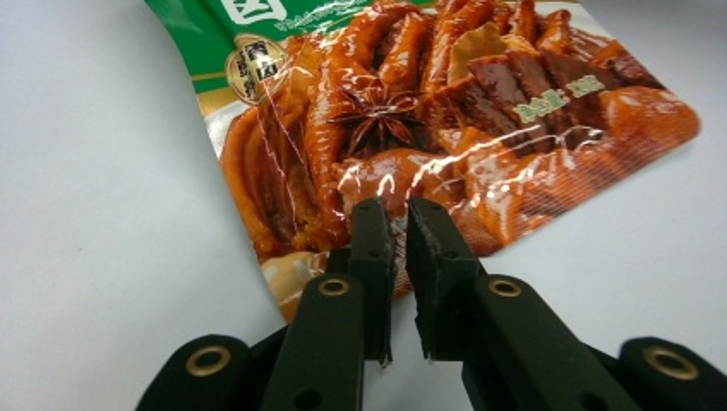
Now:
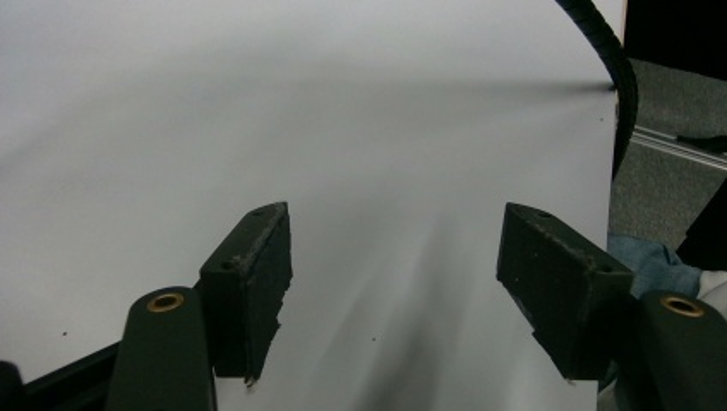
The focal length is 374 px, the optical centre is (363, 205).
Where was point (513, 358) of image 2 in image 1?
out of view
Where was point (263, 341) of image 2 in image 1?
on the gripper
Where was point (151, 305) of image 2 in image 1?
on the gripper
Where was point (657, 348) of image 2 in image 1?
on the gripper
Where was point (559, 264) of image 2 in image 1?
on the gripper
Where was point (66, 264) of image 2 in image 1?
out of view
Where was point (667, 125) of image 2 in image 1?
out of view
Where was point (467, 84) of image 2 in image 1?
out of view
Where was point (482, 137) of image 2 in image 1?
out of view
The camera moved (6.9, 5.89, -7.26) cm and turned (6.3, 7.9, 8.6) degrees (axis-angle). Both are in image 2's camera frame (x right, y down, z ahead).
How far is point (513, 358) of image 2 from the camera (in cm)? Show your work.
Match in image 1: out of view, so can't triangulate
Depth by eye: about 13.6 cm
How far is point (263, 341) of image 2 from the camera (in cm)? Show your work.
Match in image 1: it moves with the camera, so can't triangulate
Depth by eye: about 7.7 cm
